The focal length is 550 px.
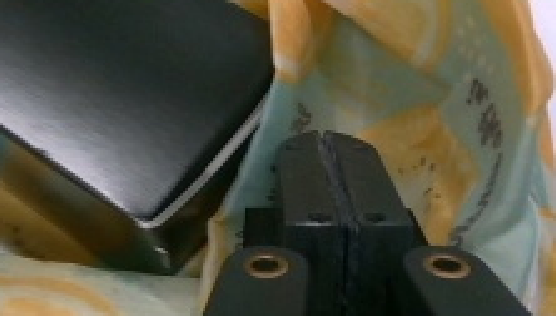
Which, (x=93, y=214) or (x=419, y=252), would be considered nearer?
(x=419, y=252)

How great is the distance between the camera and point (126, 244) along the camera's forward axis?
0.085 meters

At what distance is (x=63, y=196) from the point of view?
4.03 inches

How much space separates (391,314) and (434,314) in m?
0.015

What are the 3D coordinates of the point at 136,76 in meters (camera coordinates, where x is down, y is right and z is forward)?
(-0.015, -0.026, 0.100)

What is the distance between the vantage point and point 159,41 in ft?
0.342

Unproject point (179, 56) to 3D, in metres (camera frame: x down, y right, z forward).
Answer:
(-0.019, -0.019, 0.103)

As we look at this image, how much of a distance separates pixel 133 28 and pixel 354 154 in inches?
1.93

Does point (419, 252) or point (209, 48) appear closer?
point (419, 252)

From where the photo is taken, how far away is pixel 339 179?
89 mm

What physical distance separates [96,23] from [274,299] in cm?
6.9

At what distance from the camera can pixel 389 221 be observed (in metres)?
0.077

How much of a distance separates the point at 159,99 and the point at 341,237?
0.142 feet

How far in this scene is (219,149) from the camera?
9.6 centimetres

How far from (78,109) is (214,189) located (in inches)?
1.10

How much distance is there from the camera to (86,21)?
4.13 inches

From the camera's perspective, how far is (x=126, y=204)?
0.294 ft

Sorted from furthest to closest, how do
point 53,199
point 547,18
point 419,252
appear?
point 547,18
point 53,199
point 419,252

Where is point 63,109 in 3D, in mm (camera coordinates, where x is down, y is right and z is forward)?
(-9, -38, 96)

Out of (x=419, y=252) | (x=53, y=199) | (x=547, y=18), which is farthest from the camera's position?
(x=547, y=18)

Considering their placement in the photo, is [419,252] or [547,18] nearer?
[419,252]

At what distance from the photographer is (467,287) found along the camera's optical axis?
0.067 meters
